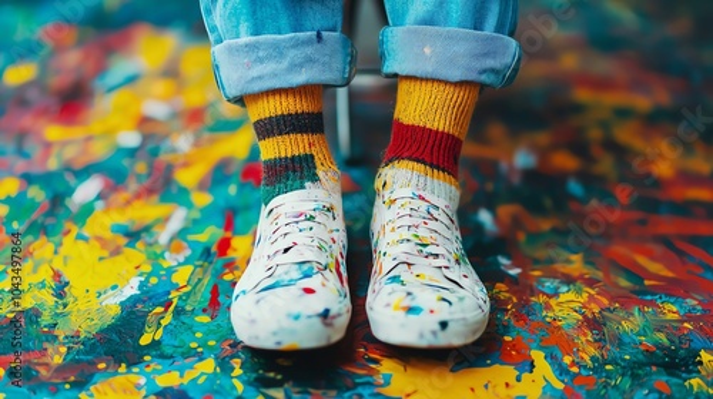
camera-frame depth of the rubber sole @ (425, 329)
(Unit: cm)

95.8 centimetres.

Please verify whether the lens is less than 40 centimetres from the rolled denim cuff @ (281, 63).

No.

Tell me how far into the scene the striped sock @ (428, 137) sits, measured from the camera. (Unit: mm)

1090 millimetres.

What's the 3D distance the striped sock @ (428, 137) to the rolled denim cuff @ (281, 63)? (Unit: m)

0.164 metres.

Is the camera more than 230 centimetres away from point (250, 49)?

No.

